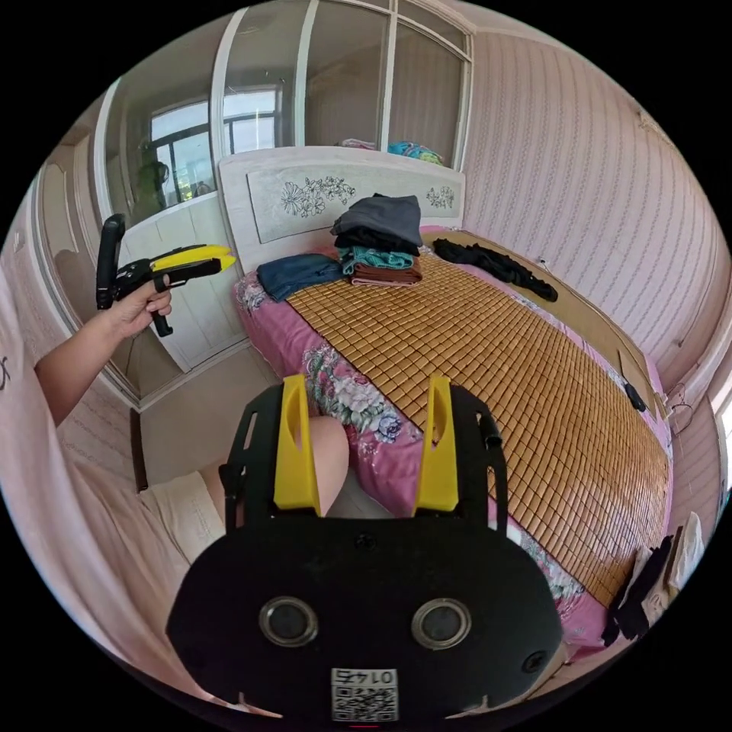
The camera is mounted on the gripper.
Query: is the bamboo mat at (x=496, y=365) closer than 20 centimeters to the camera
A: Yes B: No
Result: B
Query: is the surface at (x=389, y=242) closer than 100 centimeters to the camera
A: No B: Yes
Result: B
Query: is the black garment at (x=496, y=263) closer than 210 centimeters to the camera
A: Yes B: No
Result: A
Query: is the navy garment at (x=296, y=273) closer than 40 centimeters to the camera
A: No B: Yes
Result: A
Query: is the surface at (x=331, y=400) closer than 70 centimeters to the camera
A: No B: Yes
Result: B
